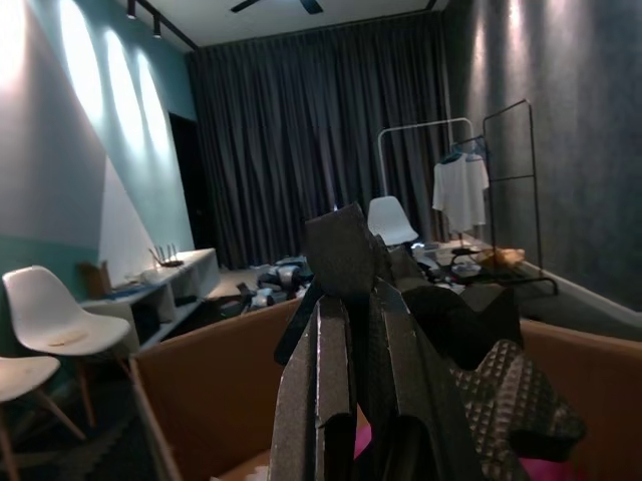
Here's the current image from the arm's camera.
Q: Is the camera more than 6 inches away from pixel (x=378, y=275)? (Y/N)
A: N.
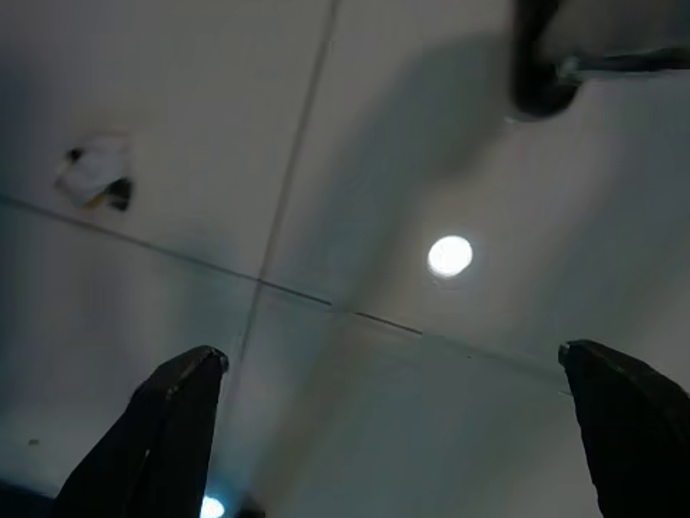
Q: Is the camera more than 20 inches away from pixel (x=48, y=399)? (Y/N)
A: Y.
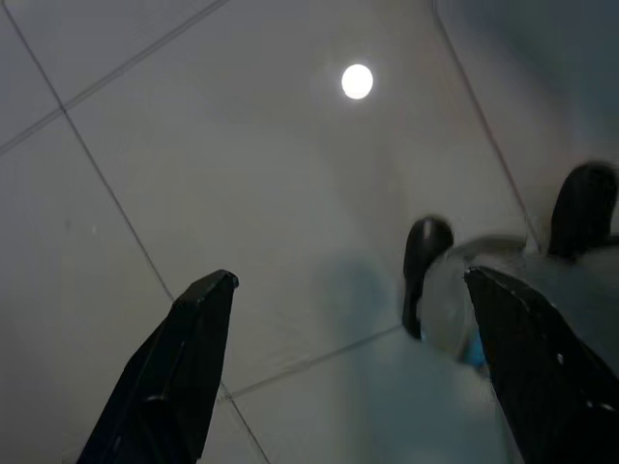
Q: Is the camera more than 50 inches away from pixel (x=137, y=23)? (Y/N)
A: N.
